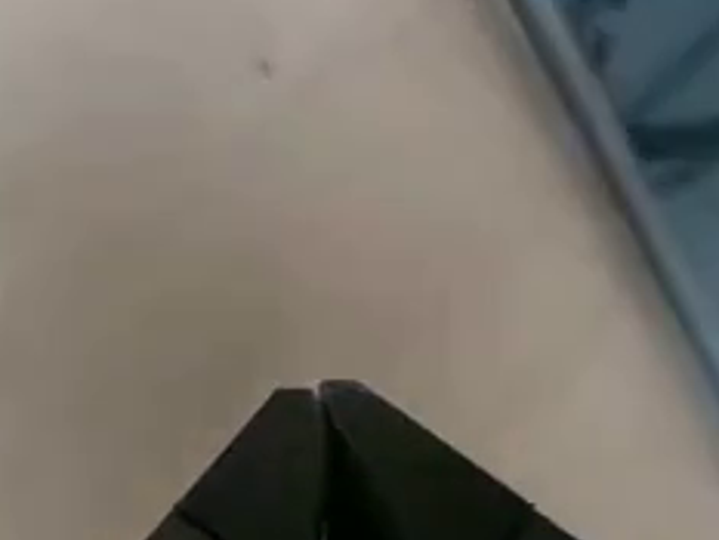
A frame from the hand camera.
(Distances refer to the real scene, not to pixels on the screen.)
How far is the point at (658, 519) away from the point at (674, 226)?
3.9 cm
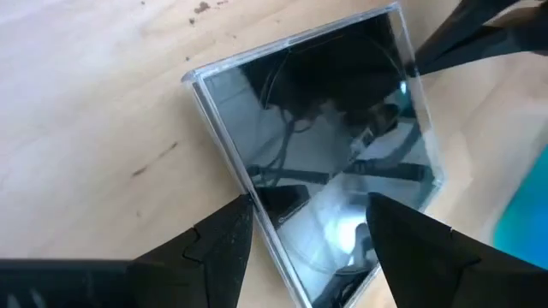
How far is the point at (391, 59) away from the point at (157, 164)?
14.9 cm
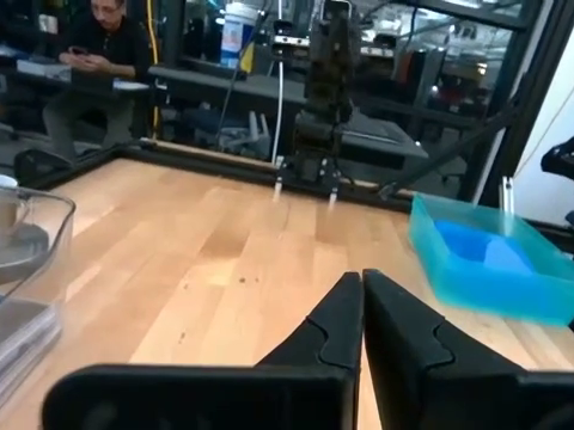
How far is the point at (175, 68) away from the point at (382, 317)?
114.6 cm
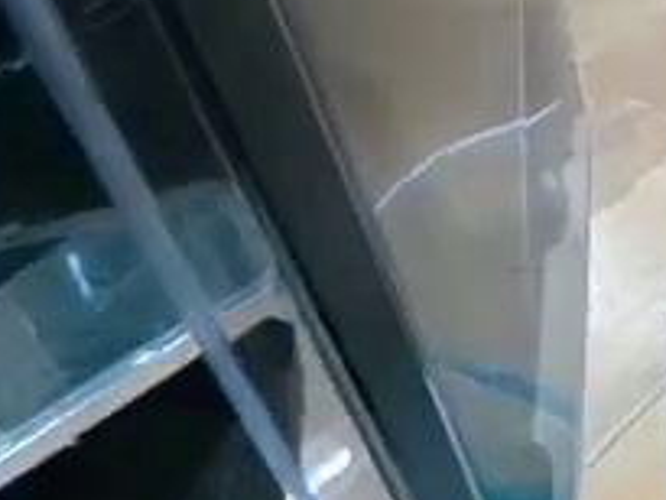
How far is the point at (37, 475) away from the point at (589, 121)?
23.2 cm
